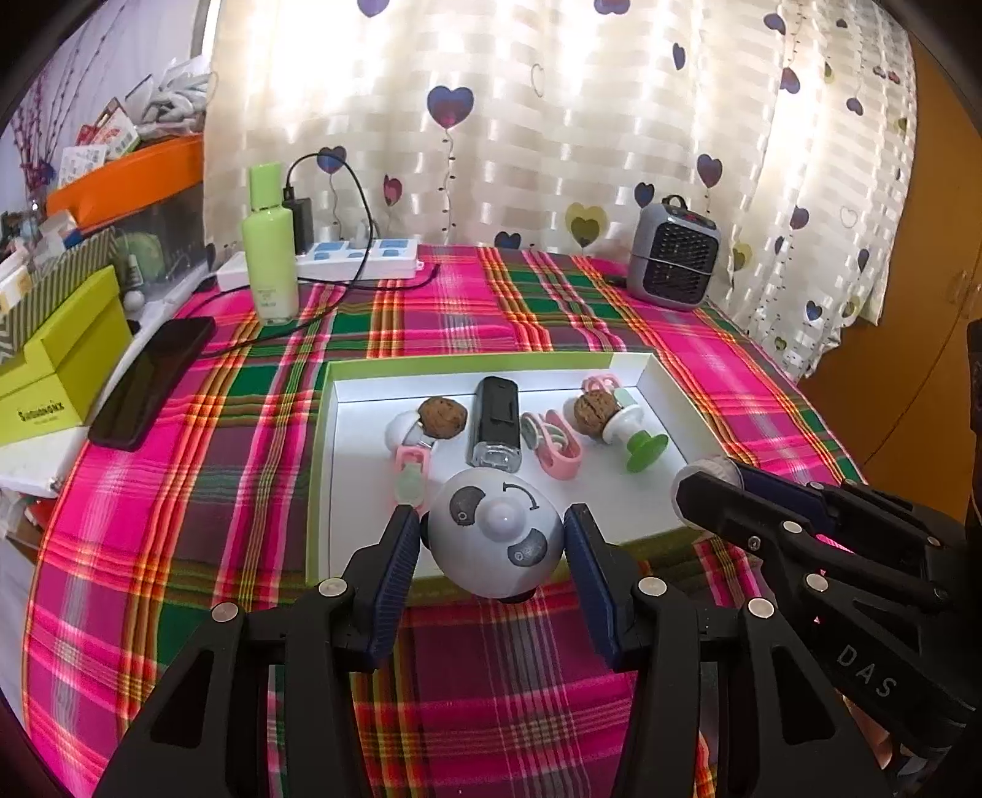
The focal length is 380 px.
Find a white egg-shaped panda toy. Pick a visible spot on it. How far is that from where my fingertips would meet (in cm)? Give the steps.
Where the fingertips would meet: at (490, 516), depth: about 13.1 cm
White egg-shaped panda toy: at (492, 530), depth: about 10.8 cm
Ahead = object depth - fingertip depth = 10.8 - 13.1 = -2.3 cm
Right of the fingertips: about 0.1 cm
Down from the fingertips: about -0.2 cm
Straight-line distance = sqrt(ahead^2 + right^2 + down^2) = sqrt((-2.3)^2 + 0.1^2 + (-0.2)^2) = 2.3 cm
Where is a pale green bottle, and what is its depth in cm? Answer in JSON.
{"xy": [267, 228], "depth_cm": 25.0}
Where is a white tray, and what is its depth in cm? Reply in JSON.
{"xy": [353, 483], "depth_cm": 20.3}
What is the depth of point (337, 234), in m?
0.505
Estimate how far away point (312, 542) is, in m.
0.144
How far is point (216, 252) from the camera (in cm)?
41.9
